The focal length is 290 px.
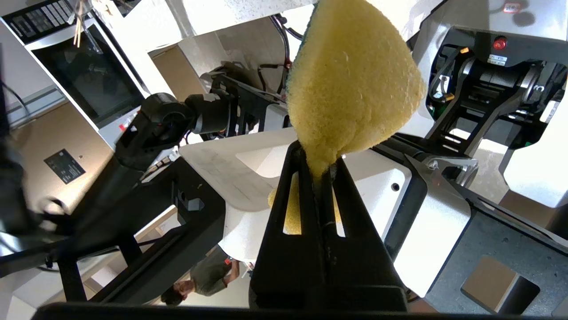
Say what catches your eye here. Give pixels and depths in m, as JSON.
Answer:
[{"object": "sponge", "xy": [350, 85], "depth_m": 0.101}]

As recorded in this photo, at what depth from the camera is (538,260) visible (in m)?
0.279

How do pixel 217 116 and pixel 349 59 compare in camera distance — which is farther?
pixel 217 116

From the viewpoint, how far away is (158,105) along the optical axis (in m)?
0.520

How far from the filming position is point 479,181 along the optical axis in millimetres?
1053

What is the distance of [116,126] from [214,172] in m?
1.334

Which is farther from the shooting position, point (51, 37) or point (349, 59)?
point (51, 37)

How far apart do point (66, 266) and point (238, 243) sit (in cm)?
15.0

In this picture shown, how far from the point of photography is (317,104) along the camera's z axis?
10.0 centimetres

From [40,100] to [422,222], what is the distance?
1826mm

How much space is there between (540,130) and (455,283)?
28.55 inches

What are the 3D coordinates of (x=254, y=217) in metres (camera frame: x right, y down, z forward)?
(-0.027, 0.048, 0.244)

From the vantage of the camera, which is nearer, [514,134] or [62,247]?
[62,247]

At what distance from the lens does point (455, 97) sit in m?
0.860

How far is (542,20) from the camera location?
622 mm

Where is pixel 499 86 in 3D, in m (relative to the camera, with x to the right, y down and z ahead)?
(0.604, -0.210, 0.804)

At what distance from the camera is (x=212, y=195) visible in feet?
0.825

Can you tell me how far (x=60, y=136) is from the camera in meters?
2.778
